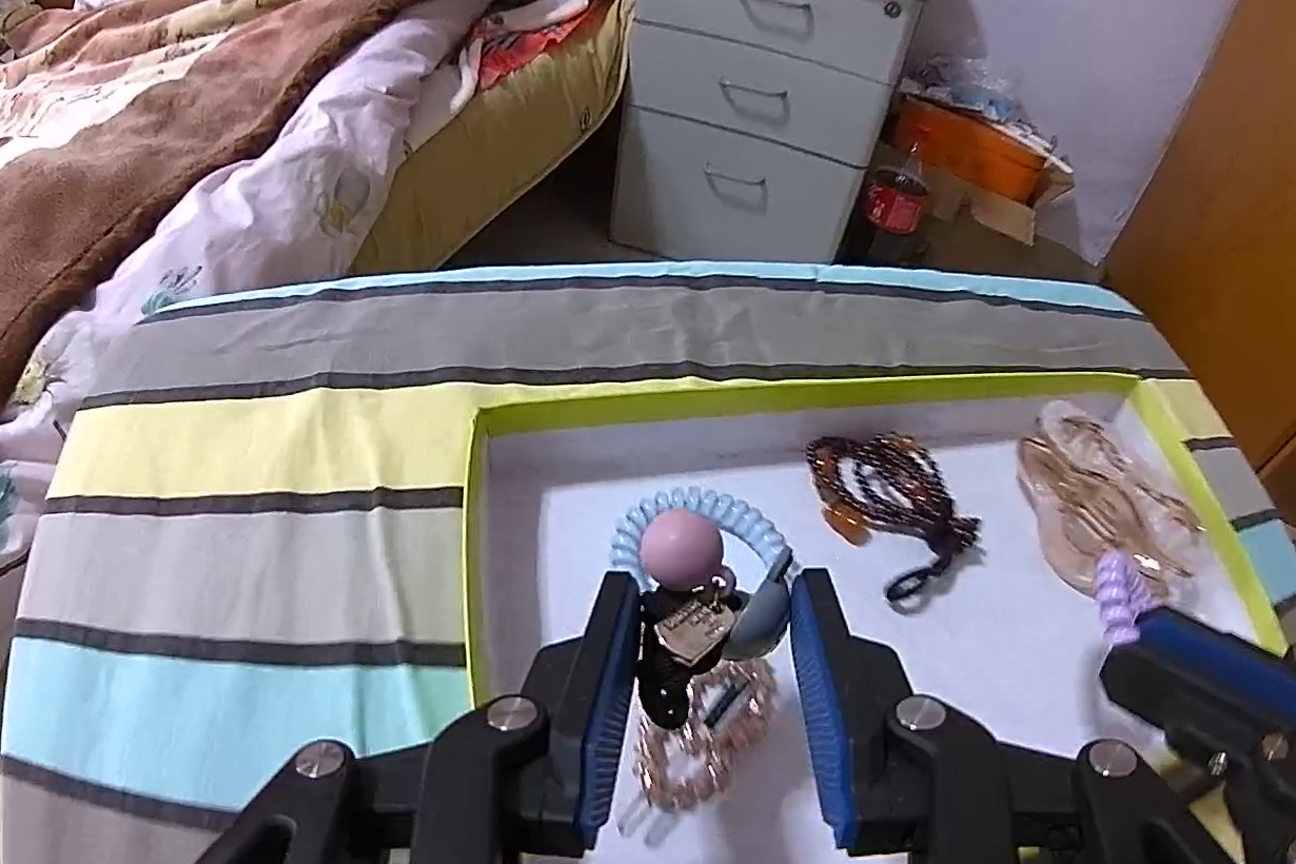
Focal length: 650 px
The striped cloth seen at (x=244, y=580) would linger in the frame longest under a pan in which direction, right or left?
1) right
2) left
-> 2
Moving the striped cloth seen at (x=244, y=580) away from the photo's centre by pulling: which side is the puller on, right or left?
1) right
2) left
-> 2
